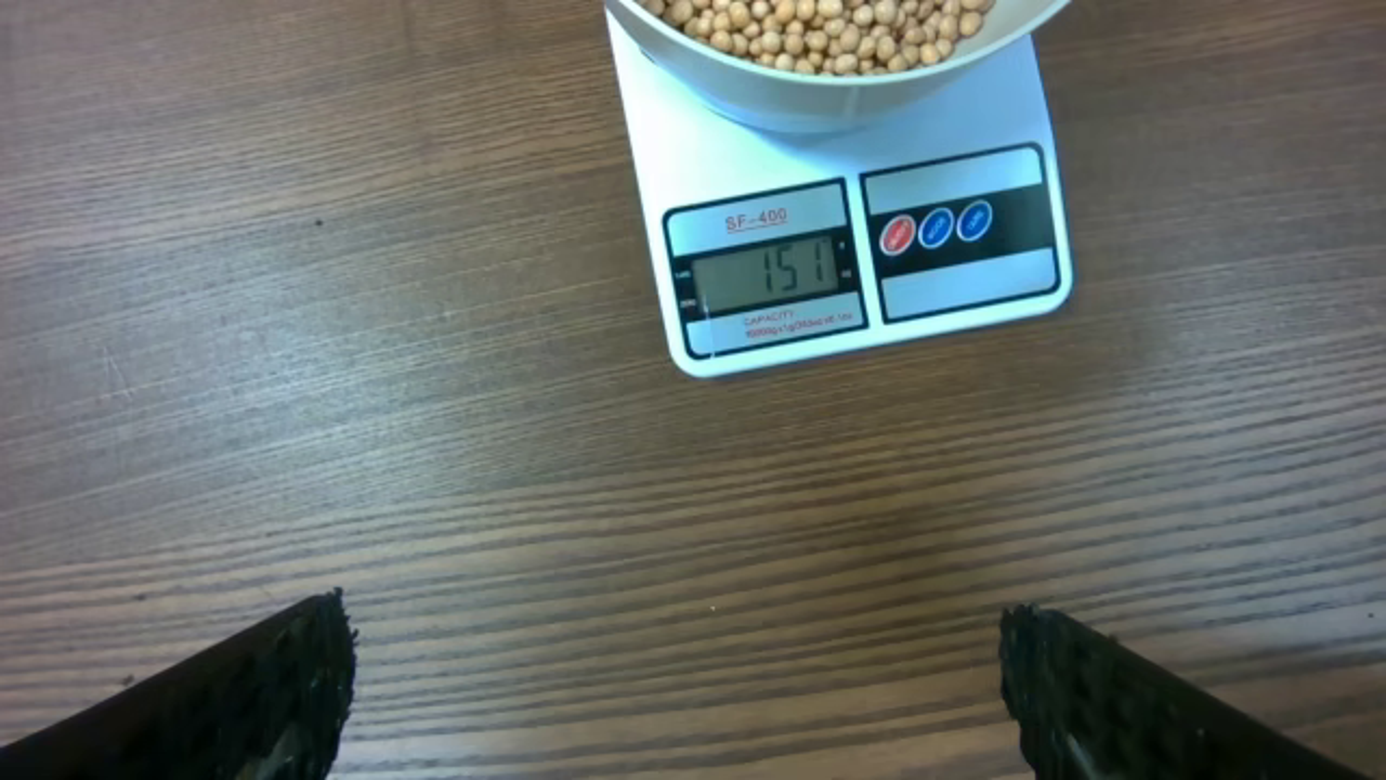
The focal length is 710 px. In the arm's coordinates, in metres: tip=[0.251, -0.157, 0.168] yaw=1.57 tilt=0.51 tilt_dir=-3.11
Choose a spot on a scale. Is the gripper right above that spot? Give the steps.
Scale: pixel (854, 258)
Going straight down, the gripper lands at: (700, 504)
Gap right in the picture ≈ 0.055 m
Gap up in the picture ≈ 0.092 m
Picture right, in the arm's axes = (cos(yaw), sin(yaw)) = (cos(1.57), sin(1.57)) = (0.001, 1.000)
Picture up, in the arm's axes = (-sin(yaw), cos(yaw)) = (-1.000, 0.001)
Move = gap right · picture right + gap up · picture up = 0.055 · (0.001, 1.000) + 0.092 · (-1.000, 0.001) = (-0.092, 0.055) m
Target = tip + move = (0.251, -0.157) + (-0.092, 0.055) = (0.159, -0.102) m
Distance to move = √((-0.092)² + 0.055²) = 0.107 m
Lined up (within 0.02 m)? 0.107 ≥ 0.02, so no
